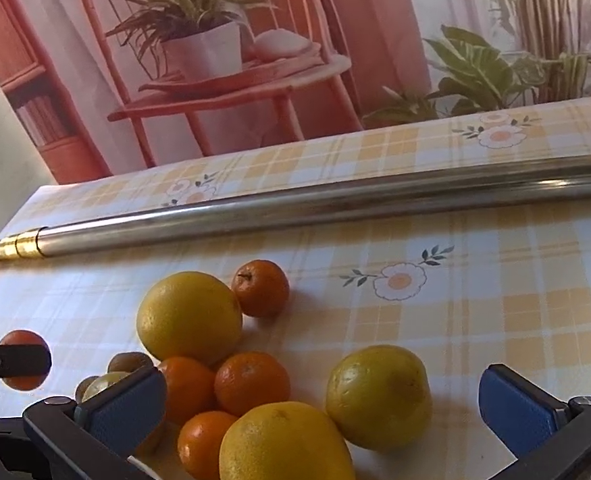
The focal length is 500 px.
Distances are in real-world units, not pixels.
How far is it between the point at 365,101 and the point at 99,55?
18.65 inches

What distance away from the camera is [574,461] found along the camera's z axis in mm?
64

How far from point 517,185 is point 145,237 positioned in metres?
0.288

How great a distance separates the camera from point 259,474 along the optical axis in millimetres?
171

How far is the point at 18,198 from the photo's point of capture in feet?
4.091

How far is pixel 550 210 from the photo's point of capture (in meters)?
0.289

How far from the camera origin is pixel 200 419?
224 millimetres

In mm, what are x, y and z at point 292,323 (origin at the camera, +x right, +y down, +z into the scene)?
(-2, 49, 297)

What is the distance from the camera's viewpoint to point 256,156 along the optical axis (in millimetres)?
485

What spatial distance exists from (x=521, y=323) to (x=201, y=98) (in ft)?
2.313

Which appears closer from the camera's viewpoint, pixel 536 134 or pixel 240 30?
pixel 536 134

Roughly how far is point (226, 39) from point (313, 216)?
500 millimetres

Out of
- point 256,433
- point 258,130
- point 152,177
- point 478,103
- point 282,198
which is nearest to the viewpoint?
point 256,433

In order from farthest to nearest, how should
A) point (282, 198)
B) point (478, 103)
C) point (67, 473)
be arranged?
point (478, 103) > point (282, 198) > point (67, 473)

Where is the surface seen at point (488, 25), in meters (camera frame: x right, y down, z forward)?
(0.257, -0.293, 0.605)

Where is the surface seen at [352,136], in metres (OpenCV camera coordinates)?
(0.051, -0.094, 0.450)

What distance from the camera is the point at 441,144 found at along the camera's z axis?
392mm

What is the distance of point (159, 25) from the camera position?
2.441 ft

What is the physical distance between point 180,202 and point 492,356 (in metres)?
0.321

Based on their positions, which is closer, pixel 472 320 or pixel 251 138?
pixel 472 320

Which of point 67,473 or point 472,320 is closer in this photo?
point 67,473

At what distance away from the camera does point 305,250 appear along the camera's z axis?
0.344 meters

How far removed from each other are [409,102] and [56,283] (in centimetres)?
55.0
